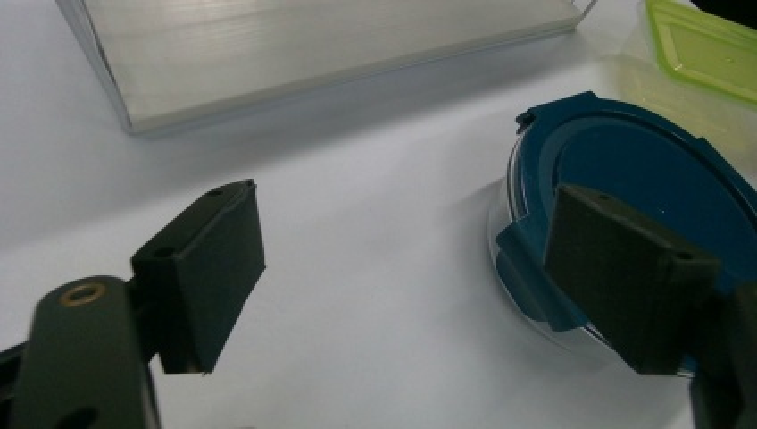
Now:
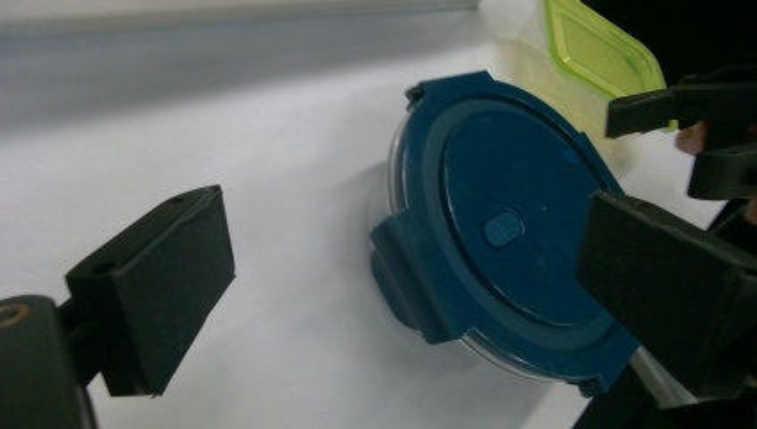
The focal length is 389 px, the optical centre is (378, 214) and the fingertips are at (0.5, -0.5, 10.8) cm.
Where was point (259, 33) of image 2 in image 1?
[382, 83]
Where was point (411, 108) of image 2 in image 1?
[522, 131]
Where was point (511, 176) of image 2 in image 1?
[625, 183]
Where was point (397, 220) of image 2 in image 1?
[520, 225]
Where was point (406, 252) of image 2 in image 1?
[530, 252]
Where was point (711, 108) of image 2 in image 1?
out of view
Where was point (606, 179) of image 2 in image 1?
[734, 182]
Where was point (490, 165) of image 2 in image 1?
[602, 175]
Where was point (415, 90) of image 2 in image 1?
[524, 115]
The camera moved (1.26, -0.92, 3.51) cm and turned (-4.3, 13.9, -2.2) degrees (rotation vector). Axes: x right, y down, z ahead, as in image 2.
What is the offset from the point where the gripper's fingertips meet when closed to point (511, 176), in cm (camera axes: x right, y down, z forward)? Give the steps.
In image 1: (625, 183)
Lens distortion: small
Without the rotation = (625, 183) rotated by (4.3, -13.9, 2.2) degrees = (511, 165)
Disparity in y = 165 - 176 = -11 px
Pixels from centre = 165 - 214 = -49 px
Depth = (focal length * move down - pixels from centre * move ahead) / disparity = (389 * (-0.92) - (-49) * 3.51) / (-11) = (-357.88 - (-171.99)) / (-11) = -185.89 / (-11) = 16.9 cm
Right of the camera = (x - centre x) * depth / focal length = (511 - 378) * 16.9 / 389 = 5.8 cm
Down from the camera = (y - centre y) * depth / focal length = (176 - 214) * 16.9 / 389 = -1.7 cm
Offset = (right, down, depth) - fingertips = (5.8, -1.7, 16.9) - (0.5, -0.5, 10.8) = (5.3, -1.2, 6.1) cm
Would closing now pinch that exact spot? no
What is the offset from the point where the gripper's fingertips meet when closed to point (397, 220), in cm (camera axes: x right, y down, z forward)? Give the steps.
In image 1: (520, 225)
Lens distortion: small
Without the rotation = (520, 225) rotated by (4.3, -13.9, 2.2) degrees = (420, 199)
Disparity in x = 420 - 397 = 23 px
Pixels from centre = 420 - 378 = 42 px
Depth = (focal length * move right - pixels from centre * move ahead) / disparity = (389 * 1.26 - 42 * 3.51) / 23 = (490.14 - 147.42) / 23 = 342.72 / 23 = 14.9 cm
Right of the camera = (x - centre x) * depth / focal length = (397 - 378) * 14.9 / 389 = 0.7 cm
Down from the camera = (y - centre y) * depth / focal length = (220 - 214) * 14.9 / 389 = 0.2 cm
Offset = (right, down, depth) - fingertips = (0.7, 0.2, 14.9) - (0.5, -0.5, 10.8) = (0.2, 0.7, 4.1) cm
Would closing now pinch that exact spot? no
